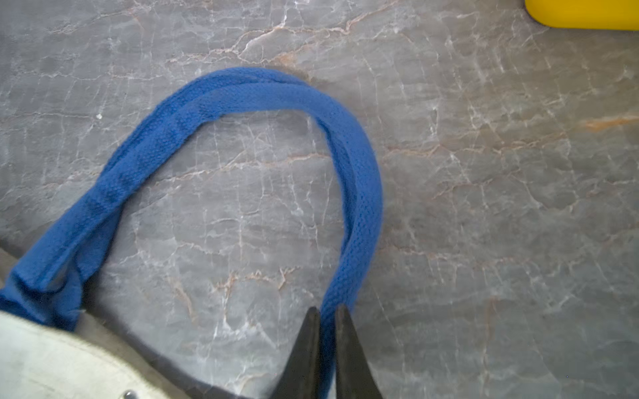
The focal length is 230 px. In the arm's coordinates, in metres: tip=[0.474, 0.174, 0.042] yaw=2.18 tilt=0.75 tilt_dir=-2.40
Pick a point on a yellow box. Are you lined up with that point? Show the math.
Yellow box: pixel (586, 14)
Spot straight below the gripper: (325, 322)
Gap right in the picture ≈ 0.152 m
Gap up in the picture ≈ 0.157 m
Picture right, in the arm's axes = (cos(yaw), sin(yaw)) = (cos(2.18), sin(2.18)) = (-0.572, 0.820)
Picture up, in the arm's axes = (-sin(yaw), cos(yaw)) = (-0.820, -0.572)
Move = gap right × picture right + gap up × picture up = 0.152 × (-0.572, 0.820) + 0.157 × (-0.820, -0.572) = (-0.216, 0.035) m
New position = tip + move = (0.474, 0.174) + (-0.216, 0.035) = (0.258, 0.209) m
Distance to move = √((-0.216)² + 0.035²) = 0.219 m
Lined up (within 0.02 m)? 0.219 ≥ 0.02, so no
